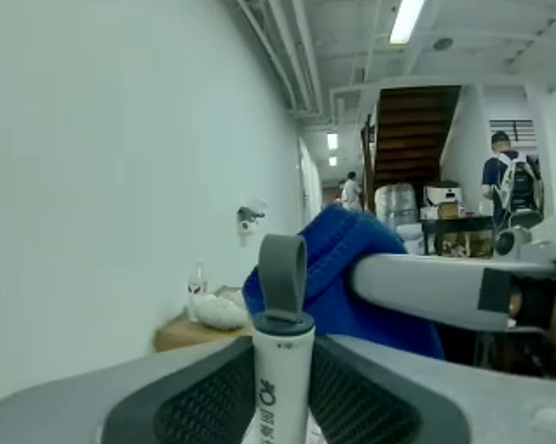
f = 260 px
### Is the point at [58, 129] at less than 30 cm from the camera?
No.

